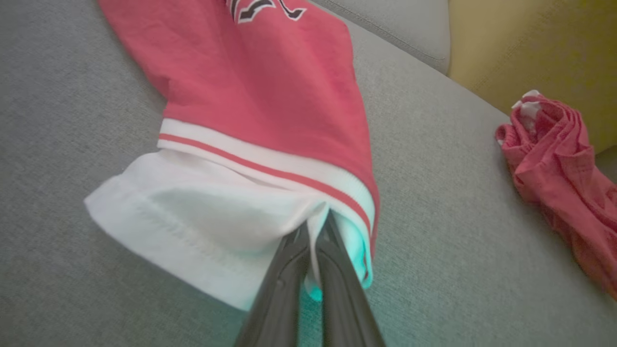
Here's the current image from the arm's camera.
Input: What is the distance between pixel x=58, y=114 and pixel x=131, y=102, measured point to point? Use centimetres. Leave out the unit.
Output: 3.9
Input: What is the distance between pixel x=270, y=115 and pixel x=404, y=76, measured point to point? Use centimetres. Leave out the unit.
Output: 21.1
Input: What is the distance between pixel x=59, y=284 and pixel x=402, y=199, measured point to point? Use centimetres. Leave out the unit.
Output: 19.5
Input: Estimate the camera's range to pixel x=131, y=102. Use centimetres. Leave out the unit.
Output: 14.6
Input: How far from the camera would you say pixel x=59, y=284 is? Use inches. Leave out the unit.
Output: 4.0
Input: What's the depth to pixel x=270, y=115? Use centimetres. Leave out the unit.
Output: 13.2
